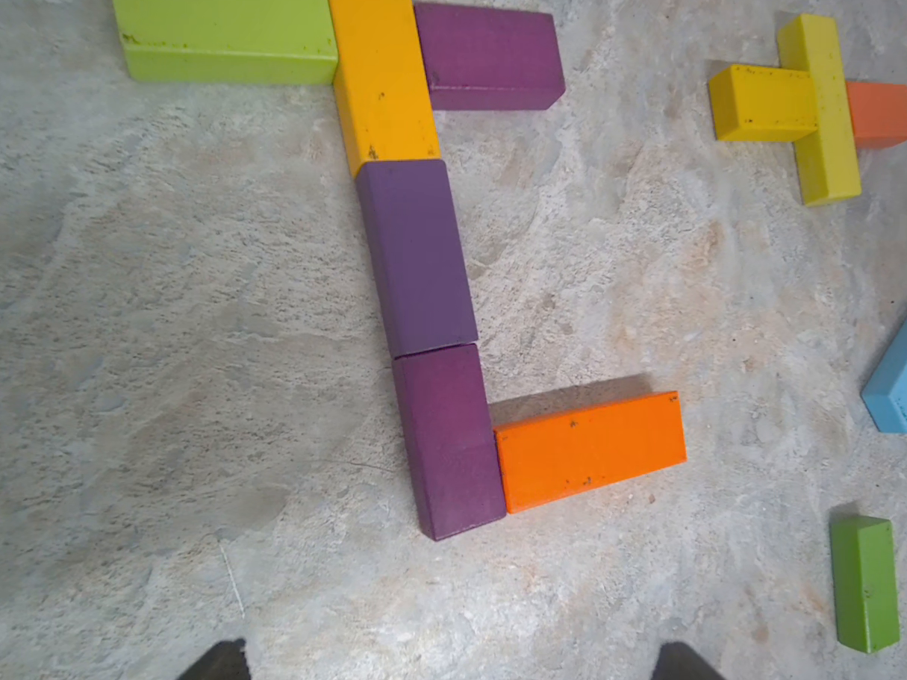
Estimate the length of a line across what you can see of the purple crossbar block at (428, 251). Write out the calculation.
True size ≈ 3.0 cm
Edge pixels: (372, 262), (460, 245)
Apparent size = √((460 - 372)² + (262 - 245)²) = 90 px
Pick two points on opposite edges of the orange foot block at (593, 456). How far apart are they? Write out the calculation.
True size ≈ 2.8 cm
Edge pixels: (582, 409), (600, 486)
Apparent size = √((600 - 582)² + (486 - 409)²) = 79 px
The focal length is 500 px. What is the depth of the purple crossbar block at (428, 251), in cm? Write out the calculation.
Depth = focal length × true size / apparent size = 500 × 3.0 / 90 = 16.7 cm
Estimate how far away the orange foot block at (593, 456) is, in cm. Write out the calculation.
Depth = focal length × true size / apparent size = 500 × 2.8 / 79 = 17.7 cm
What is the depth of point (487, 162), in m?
0.191
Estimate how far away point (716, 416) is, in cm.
23.3
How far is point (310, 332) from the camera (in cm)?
16.3
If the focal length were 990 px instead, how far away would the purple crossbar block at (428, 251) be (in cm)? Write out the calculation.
Depth = focal length × true size / apparent size = 990 × 3.0 / 90 = 33.0 cm
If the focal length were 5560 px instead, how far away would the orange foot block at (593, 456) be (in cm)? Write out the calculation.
Depth = focal length × true size / apparent size = 5560 × 2.8 / 79 = 197.1 cm
